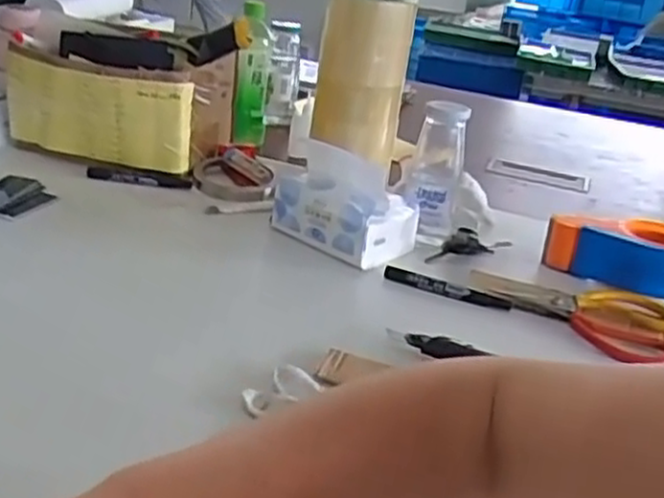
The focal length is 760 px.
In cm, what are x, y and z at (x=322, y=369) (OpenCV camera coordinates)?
(-0.8, 10.1, 64.0)

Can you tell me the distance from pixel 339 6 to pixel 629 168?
0.69 m

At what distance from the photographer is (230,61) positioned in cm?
101.2

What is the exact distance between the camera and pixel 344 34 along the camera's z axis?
37.42 inches

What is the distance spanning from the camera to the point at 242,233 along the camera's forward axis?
86.0cm

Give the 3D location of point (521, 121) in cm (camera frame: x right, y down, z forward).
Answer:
(39.2, -26.4, 159.2)

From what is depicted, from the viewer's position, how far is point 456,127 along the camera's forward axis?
84.2 centimetres

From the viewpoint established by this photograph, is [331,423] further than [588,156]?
No

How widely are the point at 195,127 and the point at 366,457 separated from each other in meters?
0.68

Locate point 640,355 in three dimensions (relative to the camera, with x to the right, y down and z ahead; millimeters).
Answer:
(284, 98, 713)

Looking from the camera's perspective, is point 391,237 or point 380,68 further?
point 380,68

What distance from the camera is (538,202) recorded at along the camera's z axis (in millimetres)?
1133

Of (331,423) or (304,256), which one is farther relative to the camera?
(304,256)

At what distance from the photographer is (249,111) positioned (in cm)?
111.2

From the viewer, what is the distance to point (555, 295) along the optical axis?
0.77 metres

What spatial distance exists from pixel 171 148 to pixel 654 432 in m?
0.73

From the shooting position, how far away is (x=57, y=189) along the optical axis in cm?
89.6

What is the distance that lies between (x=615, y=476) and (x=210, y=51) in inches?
31.24

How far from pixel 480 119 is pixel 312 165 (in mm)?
822

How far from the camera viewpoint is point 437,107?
820mm

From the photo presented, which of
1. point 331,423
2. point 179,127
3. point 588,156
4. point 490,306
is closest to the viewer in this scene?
point 331,423

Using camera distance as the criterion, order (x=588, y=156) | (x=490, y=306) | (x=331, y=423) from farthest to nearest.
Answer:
1. (x=588, y=156)
2. (x=490, y=306)
3. (x=331, y=423)

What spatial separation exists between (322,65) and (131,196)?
305 mm
